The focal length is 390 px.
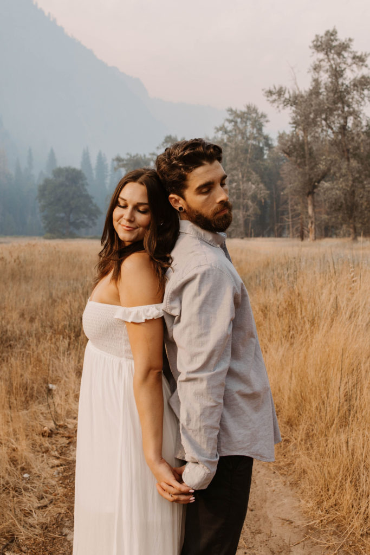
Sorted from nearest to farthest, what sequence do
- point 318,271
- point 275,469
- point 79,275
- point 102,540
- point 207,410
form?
point 207,410
point 102,540
point 275,469
point 318,271
point 79,275

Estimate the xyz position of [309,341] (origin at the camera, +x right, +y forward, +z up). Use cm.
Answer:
(117, 365, -60)

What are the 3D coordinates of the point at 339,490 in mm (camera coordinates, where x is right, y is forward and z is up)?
(921, 2326, -1272)

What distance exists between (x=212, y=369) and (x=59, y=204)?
62662 mm

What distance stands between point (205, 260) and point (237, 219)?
41.4 m

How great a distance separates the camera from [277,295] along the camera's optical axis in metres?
4.96

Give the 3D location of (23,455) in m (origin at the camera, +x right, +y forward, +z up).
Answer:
(-1.24, 2.98, -1.36)

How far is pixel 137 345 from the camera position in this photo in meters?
1.22

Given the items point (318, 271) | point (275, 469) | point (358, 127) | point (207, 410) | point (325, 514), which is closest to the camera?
point (207, 410)

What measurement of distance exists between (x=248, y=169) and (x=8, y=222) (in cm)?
4938

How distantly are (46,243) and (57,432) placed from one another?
485 inches

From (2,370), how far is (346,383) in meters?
3.37

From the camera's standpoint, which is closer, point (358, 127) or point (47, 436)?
point (47, 436)

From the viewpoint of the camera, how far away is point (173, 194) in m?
1.33

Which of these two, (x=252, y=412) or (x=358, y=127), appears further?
(x=358, y=127)

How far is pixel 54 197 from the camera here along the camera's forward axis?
5934cm

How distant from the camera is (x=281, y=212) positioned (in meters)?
49.6

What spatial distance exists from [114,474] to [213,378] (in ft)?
1.74

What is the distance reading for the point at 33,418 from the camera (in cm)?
354

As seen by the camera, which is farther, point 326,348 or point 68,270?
point 68,270

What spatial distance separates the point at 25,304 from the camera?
20.7 feet

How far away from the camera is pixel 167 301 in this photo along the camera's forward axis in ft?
3.88

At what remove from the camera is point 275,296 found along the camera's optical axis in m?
5.01
